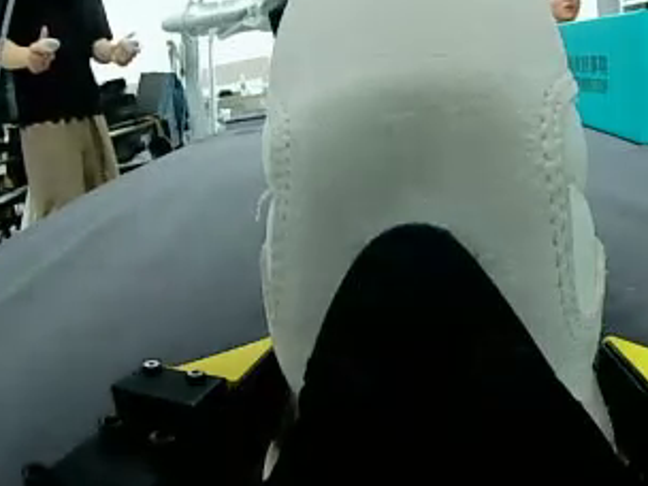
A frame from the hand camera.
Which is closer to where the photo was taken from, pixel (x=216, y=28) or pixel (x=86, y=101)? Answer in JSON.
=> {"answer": "pixel (x=86, y=101)"}
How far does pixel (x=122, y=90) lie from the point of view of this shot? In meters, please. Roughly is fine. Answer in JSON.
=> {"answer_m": 4.6}
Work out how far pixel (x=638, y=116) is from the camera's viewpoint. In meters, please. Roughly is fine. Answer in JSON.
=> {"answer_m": 0.4}
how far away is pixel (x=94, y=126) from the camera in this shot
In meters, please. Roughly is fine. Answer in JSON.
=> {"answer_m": 1.5}
